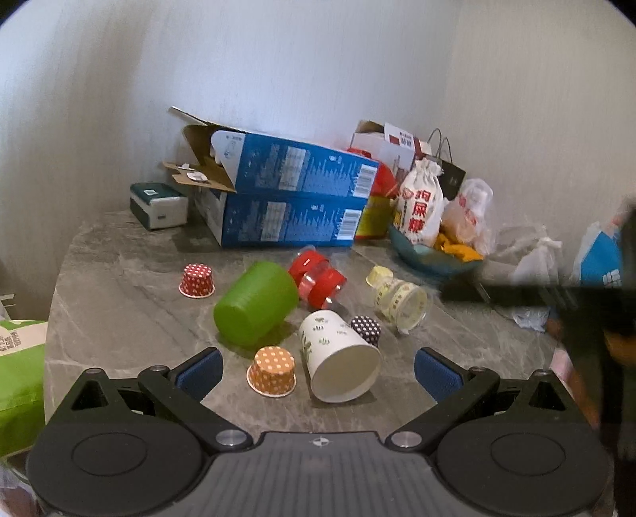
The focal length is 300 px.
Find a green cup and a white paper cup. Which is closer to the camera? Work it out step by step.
Green cup: pixel (256, 304), depth ≈ 30.0 cm
White paper cup: pixel (338, 356), depth ≈ 25.0 cm
Comparison: 25.0 < 30.0
Closer to the camera: white paper cup
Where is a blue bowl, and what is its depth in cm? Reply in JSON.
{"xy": [431, 254], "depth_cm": 58.6}
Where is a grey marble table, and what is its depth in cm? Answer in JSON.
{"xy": [119, 286], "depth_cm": 33.8}
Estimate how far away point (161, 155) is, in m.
0.570
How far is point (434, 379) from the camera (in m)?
0.118
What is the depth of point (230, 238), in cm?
51.2
